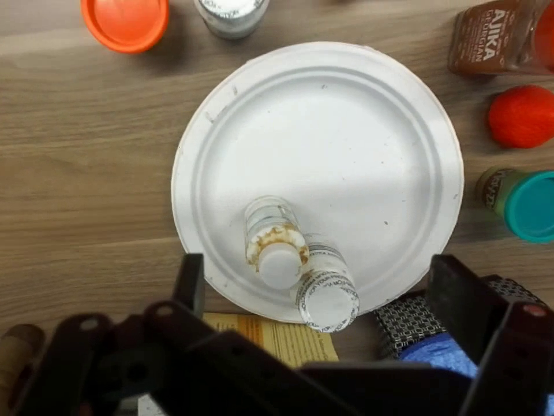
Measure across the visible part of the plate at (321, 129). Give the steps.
Real size ~ 21.4 cm
Opposite edges: (172, 200), (461, 160)
Apparent size = sqrt((461 - 172)**2 + (200 - 160)**2) = 292 px
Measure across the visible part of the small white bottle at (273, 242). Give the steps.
Real size ~ 3.7 cm
Opposite edges: (246, 243), (305, 241)
Apparent size = sqrt((305 - 246)**2 + (243 - 241)**2) = 59 px
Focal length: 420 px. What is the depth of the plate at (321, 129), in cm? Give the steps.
Distance = focal length * real size / apparent size = 420 * 21.4 / 292 = 30.8 cm
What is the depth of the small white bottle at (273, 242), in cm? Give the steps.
Distance = focal length * real size / apparent size = 420 * 3.7 / 59 = 26.3 cm
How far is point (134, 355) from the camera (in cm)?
11.1
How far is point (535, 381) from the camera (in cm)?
8.3
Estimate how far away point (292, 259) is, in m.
0.254
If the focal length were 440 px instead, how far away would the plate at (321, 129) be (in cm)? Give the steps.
Distance = focal length * real size / apparent size = 440 * 21.4 / 292 = 32.2 cm
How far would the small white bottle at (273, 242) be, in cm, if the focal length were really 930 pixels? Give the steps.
Distance = focal length * real size / apparent size = 930 * 3.7 / 59 = 58.3 cm
